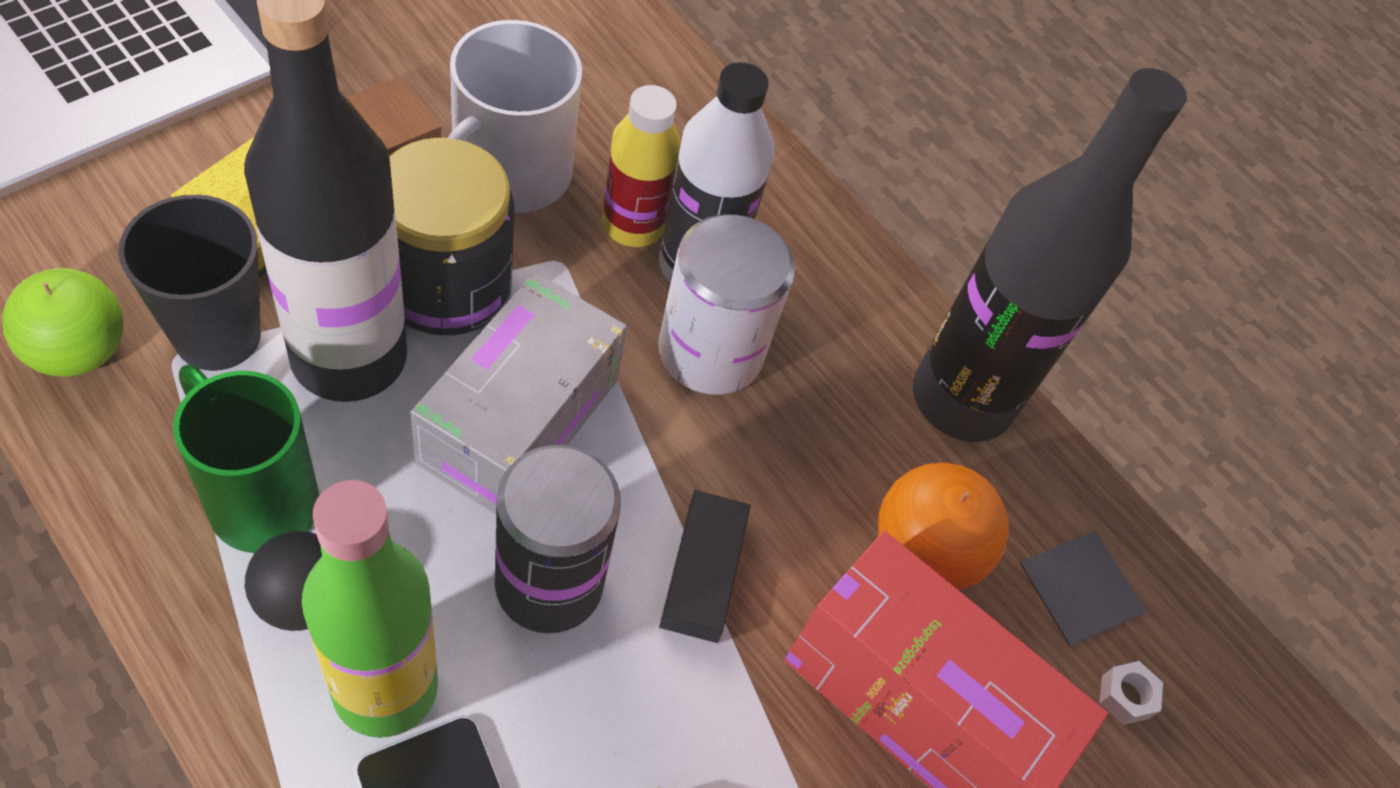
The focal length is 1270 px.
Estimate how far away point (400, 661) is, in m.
0.621
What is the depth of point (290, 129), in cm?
63.2
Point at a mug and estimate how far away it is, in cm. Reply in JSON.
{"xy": [241, 439], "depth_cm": 76.0}
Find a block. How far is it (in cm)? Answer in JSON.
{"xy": [395, 114], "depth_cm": 92.0}
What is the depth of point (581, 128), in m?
0.969
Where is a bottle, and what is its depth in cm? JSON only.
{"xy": [369, 615], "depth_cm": 58.0}
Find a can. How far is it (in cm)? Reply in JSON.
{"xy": [554, 537], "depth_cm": 65.9}
